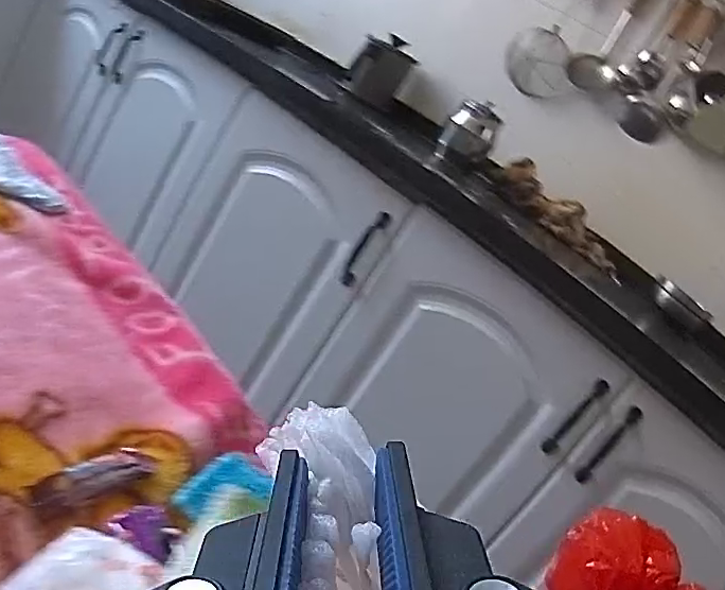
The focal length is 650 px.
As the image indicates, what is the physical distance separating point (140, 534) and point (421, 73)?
144.6cm

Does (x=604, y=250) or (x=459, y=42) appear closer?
(x=604, y=250)

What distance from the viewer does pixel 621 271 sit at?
124.7 centimetres

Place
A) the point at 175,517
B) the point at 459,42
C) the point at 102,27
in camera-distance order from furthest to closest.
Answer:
the point at 459,42
the point at 102,27
the point at 175,517

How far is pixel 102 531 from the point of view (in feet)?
1.014

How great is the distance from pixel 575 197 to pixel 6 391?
49.09 inches

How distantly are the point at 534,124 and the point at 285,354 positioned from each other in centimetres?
78.5

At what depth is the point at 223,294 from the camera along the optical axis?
1134 millimetres

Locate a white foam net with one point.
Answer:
(336,490)

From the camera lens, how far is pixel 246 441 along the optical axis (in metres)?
0.456

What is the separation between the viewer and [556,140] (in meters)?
1.383

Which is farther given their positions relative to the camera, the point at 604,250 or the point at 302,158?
the point at 604,250

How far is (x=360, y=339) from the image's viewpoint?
0.994 m

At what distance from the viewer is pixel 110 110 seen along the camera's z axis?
1293mm

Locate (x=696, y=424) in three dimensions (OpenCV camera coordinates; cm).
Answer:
(42.8, 16.1, 74.3)

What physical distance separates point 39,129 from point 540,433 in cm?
132.7

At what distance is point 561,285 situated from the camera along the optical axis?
830mm

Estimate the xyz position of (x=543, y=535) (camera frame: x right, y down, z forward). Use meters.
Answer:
(0.256, 0.333, 0.848)
